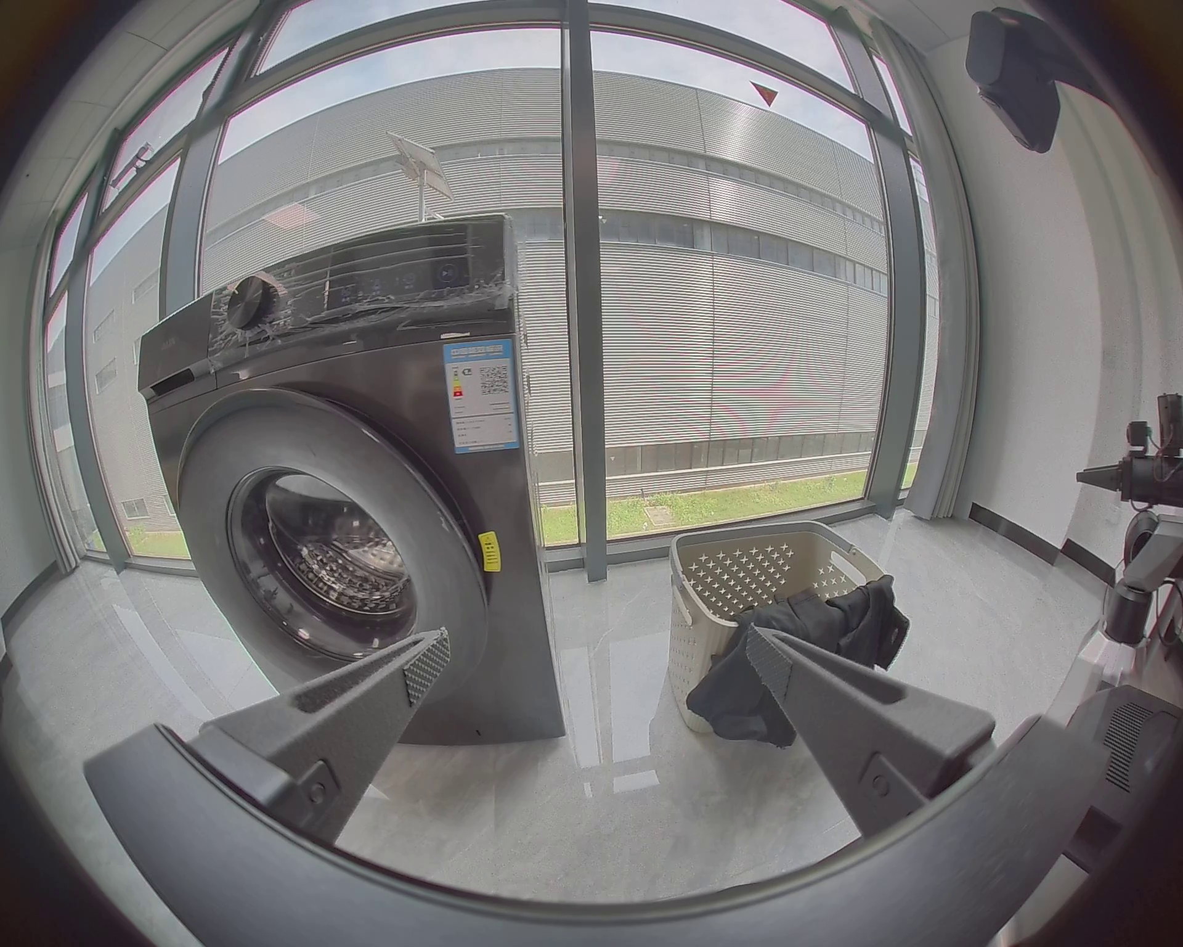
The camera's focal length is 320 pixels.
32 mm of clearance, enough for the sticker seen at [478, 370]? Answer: no
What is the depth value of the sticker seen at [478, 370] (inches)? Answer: Approximately 11.4 in.
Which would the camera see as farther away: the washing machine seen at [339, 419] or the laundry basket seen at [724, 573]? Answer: The laundry basket is further.
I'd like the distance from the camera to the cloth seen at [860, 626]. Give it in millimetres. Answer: Approximately 378 mm.
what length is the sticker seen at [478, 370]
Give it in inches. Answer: I'd put the sticker seen at [478, 370] at 4.2 in.
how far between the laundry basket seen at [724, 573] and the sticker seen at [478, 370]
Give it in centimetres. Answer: Roughly 62.8 cm.
